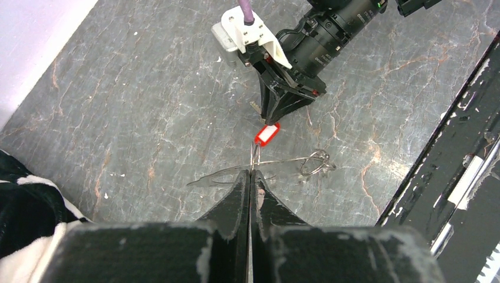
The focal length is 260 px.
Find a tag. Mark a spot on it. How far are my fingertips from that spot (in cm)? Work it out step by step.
Where the fingertips would meet: at (250, 174), depth ≈ 14.9 cm
Tag: at (266, 133), depth ≈ 38.9 cm
Ahead = object depth − fingertip depth = 38.9 − 14.9 = 24.0 cm
Right of the fingertips ≈ 2.1 cm
Down from the fingertips ≈ -3.2 cm
Total distance = √(ahead² + right² + down²) = √(24.0² + 2.1² + (-3.2)²) = 24.3 cm
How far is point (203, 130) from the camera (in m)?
0.43
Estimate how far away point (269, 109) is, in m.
0.34
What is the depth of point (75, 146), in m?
0.49
